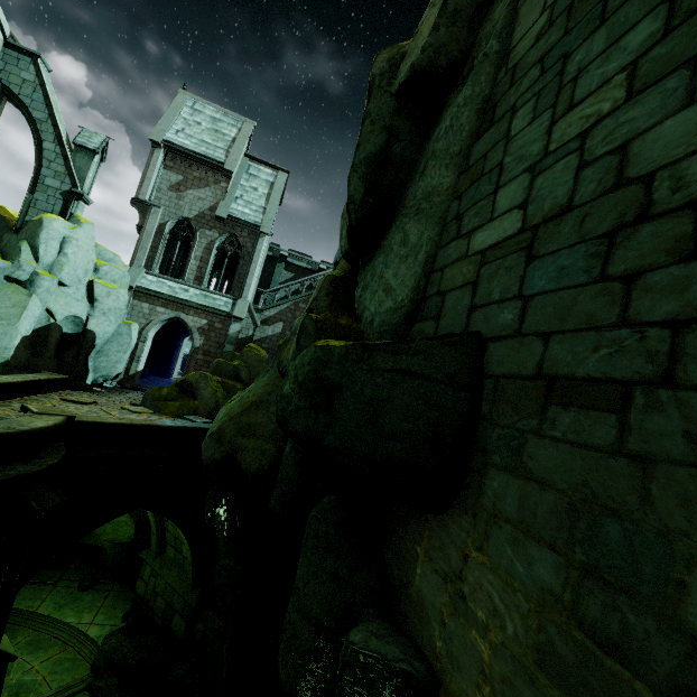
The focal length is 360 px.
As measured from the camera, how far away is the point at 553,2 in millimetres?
4905

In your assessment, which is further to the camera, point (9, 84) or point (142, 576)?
point (9, 84)

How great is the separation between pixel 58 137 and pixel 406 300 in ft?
70.1

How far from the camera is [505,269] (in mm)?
4288

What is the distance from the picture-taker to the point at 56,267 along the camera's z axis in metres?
16.8

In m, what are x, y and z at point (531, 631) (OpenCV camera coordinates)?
(1.42, 2.19, 2.77)

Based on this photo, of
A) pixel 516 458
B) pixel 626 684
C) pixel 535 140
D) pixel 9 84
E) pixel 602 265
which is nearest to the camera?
pixel 626 684

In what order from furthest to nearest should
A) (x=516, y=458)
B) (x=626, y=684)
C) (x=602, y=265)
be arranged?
(x=516, y=458) → (x=602, y=265) → (x=626, y=684)

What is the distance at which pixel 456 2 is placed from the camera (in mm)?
6986

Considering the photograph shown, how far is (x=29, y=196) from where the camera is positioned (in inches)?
688

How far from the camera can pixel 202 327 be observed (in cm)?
2387

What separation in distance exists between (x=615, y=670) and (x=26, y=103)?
88.4 feet

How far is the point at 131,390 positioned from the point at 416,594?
75.3ft

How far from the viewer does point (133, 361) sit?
22584 millimetres

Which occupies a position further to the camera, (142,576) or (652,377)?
(142,576)

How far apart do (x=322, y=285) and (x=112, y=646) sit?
14190 mm

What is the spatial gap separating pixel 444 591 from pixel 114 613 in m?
16.7

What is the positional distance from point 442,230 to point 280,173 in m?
26.2

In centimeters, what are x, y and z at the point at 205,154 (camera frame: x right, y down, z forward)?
(-977, -1331, 2457)

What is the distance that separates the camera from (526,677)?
2712 millimetres

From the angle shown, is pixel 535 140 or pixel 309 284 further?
pixel 309 284

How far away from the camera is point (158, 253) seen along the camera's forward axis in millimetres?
23871

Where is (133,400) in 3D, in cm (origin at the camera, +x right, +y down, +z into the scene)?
(-1131, 273, 1898)
